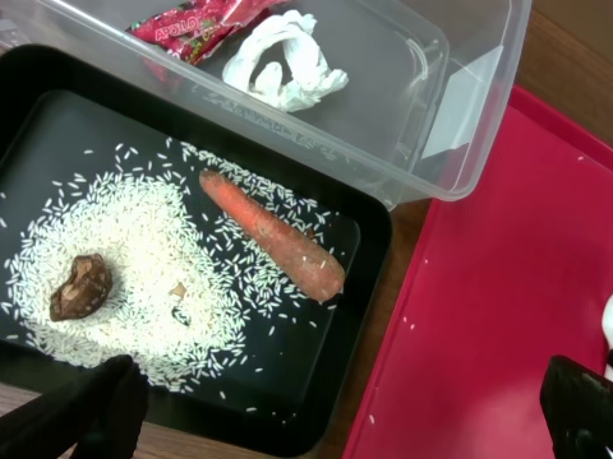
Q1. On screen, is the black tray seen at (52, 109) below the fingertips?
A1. no

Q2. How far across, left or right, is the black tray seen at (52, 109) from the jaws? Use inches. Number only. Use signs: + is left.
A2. 7.8

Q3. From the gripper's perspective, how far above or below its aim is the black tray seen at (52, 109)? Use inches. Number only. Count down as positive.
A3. -0.9

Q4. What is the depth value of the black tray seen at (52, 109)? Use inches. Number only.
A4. 11.0

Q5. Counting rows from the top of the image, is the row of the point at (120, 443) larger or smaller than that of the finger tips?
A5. larger

